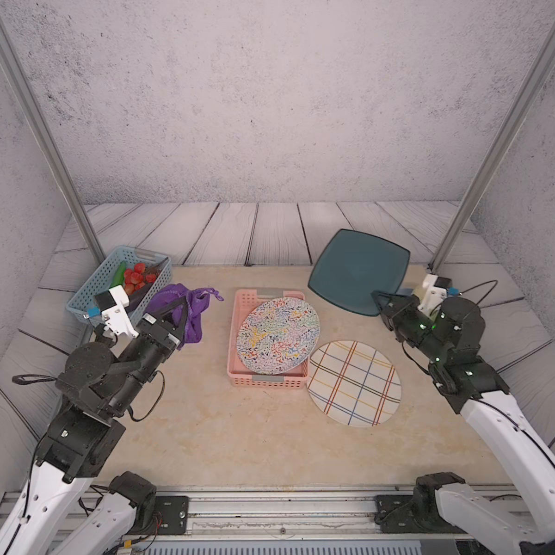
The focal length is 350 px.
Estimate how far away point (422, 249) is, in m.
1.23
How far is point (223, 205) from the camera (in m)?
1.09
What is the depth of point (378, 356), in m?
1.00
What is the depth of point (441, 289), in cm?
67.0
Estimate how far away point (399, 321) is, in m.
0.66
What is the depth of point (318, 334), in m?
0.93
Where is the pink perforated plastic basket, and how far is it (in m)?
(240, 372), 0.969 m
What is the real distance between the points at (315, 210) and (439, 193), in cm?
37.4
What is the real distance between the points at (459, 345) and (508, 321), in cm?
52.3
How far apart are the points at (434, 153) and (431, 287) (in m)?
0.49
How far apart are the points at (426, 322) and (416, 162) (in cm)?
56.3
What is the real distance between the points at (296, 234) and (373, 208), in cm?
25.2
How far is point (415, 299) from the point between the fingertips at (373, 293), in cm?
11.2
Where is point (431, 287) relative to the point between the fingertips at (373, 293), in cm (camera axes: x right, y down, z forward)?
9.0, -1.2, -6.8
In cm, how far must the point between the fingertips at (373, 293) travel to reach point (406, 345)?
13.6
